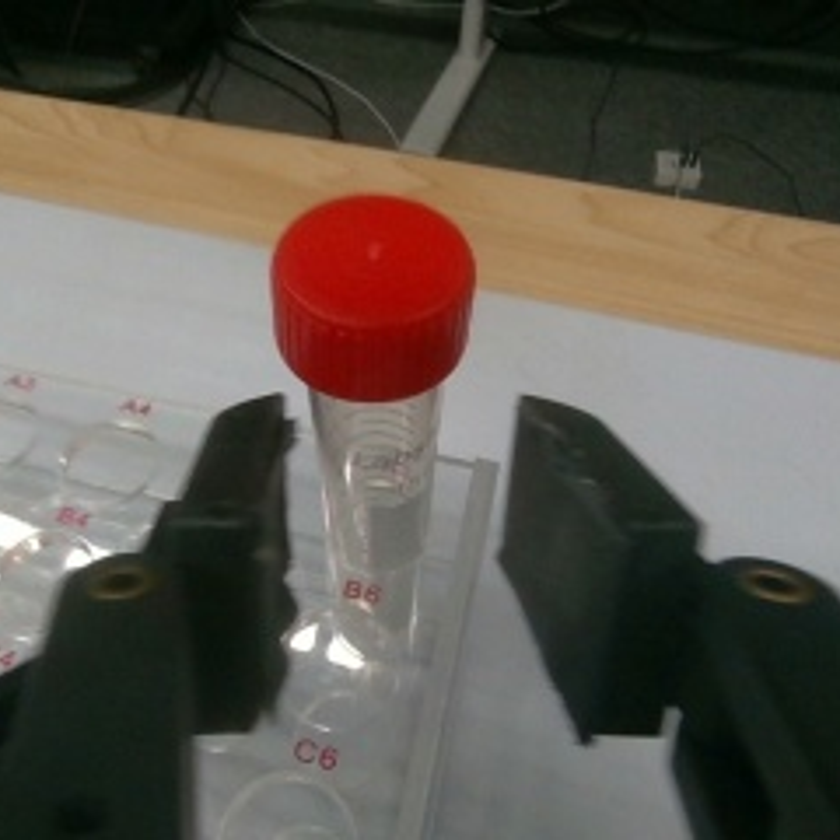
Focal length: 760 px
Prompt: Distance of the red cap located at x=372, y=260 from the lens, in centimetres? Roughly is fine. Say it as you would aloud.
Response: Eight centimetres

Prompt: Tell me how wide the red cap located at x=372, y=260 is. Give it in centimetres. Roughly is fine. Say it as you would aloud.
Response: Two centimetres

